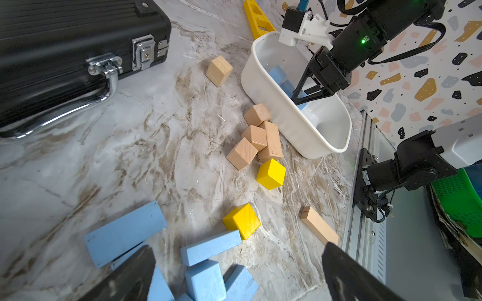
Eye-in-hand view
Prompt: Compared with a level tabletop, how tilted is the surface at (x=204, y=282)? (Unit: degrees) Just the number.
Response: 2

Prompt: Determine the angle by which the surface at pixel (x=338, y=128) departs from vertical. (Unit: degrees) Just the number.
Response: 14

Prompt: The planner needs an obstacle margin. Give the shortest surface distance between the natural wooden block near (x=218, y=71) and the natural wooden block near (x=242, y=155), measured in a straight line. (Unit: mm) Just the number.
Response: 106

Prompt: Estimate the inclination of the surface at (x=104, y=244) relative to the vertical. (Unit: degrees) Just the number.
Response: 88

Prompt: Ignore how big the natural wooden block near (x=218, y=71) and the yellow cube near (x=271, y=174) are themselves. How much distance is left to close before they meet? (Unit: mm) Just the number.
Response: 145

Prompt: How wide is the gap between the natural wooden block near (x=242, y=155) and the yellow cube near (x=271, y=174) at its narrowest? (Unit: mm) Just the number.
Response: 22

